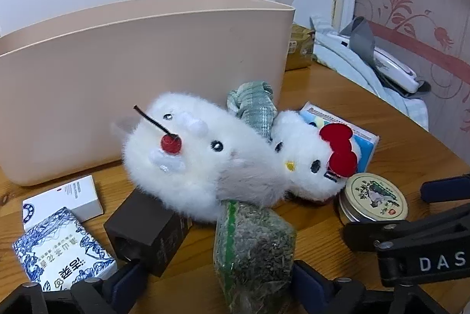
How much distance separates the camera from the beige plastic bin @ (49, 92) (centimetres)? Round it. 16 centimetres
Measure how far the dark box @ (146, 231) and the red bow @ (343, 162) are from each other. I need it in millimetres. 123 millimetres
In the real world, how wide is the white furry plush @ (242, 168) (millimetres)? 82 millimetres
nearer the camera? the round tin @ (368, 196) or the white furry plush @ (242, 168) the white furry plush
